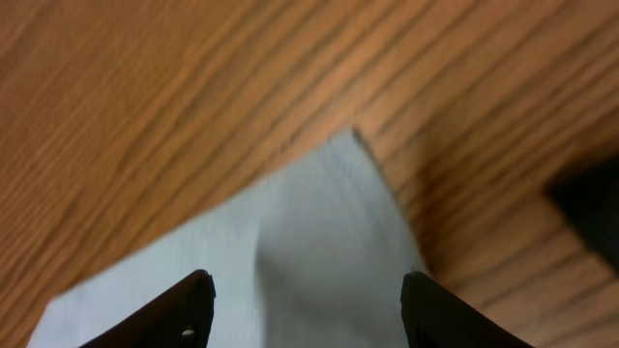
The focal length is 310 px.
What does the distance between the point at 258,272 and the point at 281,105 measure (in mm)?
68

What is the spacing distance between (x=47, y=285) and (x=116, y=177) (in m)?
0.074

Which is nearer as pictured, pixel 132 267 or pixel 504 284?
pixel 504 284

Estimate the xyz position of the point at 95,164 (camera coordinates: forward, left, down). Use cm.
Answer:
(15.3, 10.4, -0.4)

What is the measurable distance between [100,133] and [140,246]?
59 mm

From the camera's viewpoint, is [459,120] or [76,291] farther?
[76,291]

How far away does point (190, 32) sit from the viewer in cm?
13.6

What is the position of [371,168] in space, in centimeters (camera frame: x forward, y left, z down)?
(11.5, -2.4, -0.1)

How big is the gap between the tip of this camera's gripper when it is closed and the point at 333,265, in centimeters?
2.7

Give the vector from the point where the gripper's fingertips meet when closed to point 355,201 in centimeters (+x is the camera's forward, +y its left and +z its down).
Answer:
(2.2, -1.8, -2.4)

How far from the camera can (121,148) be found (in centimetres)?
14.8

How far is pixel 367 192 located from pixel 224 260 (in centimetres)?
6.7

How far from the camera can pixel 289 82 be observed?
4.88 inches

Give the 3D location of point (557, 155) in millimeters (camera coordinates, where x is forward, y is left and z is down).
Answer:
(99, -80, -6)

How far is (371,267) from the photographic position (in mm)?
116

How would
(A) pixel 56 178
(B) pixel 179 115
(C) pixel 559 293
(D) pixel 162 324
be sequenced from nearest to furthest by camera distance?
1. (D) pixel 162 324
2. (C) pixel 559 293
3. (B) pixel 179 115
4. (A) pixel 56 178

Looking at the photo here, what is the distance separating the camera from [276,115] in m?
0.126

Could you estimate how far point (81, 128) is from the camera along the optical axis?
15.5 cm

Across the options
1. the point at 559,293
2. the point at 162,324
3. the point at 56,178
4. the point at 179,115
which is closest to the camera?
the point at 162,324

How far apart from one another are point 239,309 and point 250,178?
56 millimetres

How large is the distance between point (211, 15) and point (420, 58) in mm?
88

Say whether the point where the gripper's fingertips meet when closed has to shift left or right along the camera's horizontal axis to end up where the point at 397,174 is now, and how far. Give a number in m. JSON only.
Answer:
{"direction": "right", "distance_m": 0.033}

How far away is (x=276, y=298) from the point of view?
0.127 metres

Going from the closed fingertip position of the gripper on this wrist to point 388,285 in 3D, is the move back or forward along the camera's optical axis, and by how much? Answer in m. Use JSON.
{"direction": "forward", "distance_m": 0.020}

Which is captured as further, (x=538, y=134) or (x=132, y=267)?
(x=132, y=267)

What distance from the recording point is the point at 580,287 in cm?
9.8

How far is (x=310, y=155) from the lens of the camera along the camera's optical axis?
0.122 m
